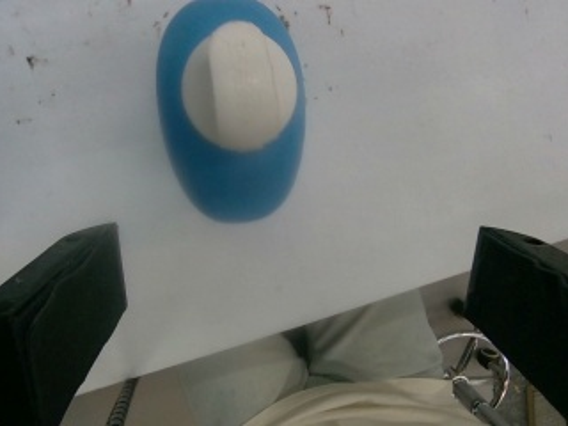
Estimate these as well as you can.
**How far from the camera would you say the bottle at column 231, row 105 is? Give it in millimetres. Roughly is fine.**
The distance from the camera to the bottle at column 231, row 105 comes out to 103 mm.

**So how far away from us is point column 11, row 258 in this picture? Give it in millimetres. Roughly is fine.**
The estimated depth of point column 11, row 258 from the camera is 275 mm.

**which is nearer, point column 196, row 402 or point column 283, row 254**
Depth-wise, of point column 196, row 402 and point column 283, row 254, the nearer is point column 283, row 254.

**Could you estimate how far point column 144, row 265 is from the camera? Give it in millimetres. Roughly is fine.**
Point column 144, row 265 lies at roughly 298 mm from the camera.

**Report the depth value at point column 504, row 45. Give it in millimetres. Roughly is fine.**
The distance from the camera to point column 504, row 45 comes out to 323 mm.

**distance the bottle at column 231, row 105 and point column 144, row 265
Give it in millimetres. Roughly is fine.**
The distance from the bottle at column 231, row 105 to point column 144, row 265 is 228 mm.

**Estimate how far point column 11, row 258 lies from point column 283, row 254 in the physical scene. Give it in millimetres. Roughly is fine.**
The real-world distance between point column 283, row 254 and point column 11, row 258 is approximately 209 mm.

